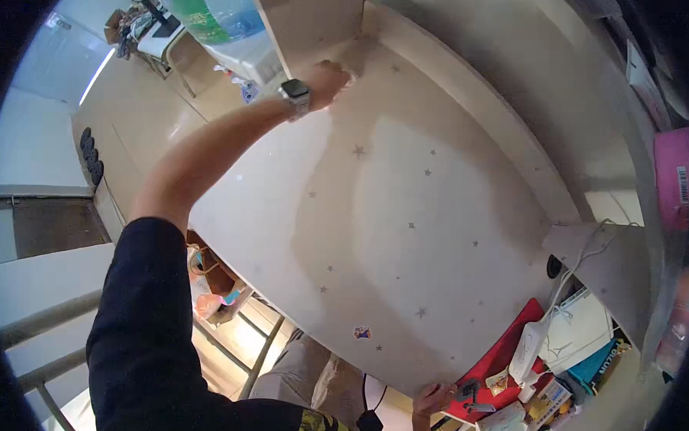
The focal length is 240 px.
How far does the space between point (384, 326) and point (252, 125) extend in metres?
0.425

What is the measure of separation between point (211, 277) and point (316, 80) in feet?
1.486

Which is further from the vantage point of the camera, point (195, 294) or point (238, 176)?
point (195, 294)

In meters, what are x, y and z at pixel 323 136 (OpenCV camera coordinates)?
(-0.039, -0.150, 0.430)

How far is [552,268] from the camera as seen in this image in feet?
1.382

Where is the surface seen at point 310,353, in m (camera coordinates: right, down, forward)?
(-0.128, 0.503, 0.761)

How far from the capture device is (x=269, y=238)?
439mm

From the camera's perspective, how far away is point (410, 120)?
429mm

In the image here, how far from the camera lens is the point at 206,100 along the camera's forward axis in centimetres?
142.0

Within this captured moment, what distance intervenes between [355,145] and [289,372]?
641mm

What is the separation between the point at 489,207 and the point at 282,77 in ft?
1.658

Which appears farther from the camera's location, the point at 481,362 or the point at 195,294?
the point at 195,294

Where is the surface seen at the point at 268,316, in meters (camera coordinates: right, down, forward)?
(-0.429, 0.561, 1.200)

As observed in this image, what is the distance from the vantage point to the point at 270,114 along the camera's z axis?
277 millimetres

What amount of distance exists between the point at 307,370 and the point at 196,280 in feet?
1.484

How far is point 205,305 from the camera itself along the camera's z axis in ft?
1.870

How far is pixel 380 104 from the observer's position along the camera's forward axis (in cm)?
42.7

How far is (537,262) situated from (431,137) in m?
0.419

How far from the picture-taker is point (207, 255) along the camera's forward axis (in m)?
0.452

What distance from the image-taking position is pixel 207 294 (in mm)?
582
